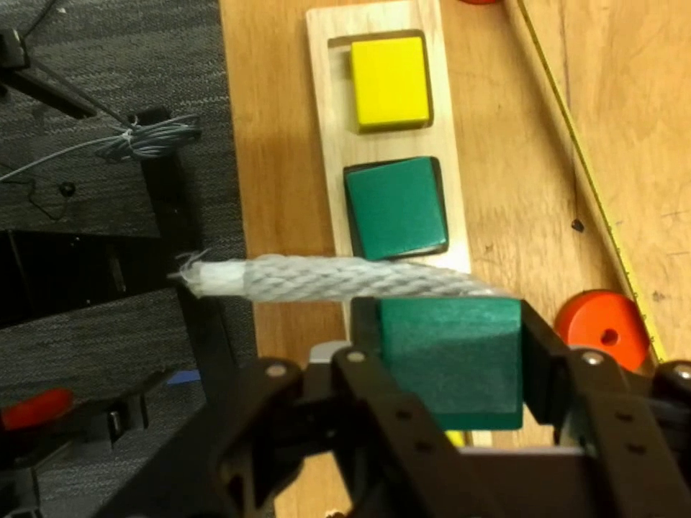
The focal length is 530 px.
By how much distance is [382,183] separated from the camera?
0.658 ft

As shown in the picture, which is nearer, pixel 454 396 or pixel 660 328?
pixel 454 396

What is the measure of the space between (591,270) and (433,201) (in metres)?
0.08

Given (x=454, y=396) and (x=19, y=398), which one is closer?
(x=454, y=396)

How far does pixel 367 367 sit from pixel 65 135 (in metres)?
1.18

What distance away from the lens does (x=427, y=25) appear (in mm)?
210

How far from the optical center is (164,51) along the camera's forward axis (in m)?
1.10

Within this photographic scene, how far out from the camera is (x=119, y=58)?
3.599ft

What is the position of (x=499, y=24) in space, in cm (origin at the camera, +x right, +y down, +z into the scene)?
(6.5, -9.9, 22.4)

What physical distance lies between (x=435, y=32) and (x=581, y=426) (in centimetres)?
16.5

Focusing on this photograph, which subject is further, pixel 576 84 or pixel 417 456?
pixel 576 84

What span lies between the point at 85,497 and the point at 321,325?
1.16m

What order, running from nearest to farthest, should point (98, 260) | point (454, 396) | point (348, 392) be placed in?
point (348, 392) → point (454, 396) → point (98, 260)

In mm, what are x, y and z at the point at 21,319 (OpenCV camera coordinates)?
(-273, 51, 447)

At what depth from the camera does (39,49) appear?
1095 millimetres

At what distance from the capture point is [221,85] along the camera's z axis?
109.8 cm

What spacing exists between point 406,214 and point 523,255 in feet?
0.20

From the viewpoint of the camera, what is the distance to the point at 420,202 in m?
0.20

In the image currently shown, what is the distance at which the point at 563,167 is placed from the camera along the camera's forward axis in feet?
0.74

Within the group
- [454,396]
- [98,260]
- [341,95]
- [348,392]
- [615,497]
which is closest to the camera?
[615,497]

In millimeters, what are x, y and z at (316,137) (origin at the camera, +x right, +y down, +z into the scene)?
(-12, -51, 222)

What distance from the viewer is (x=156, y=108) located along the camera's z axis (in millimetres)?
1089

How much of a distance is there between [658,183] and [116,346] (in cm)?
111.4
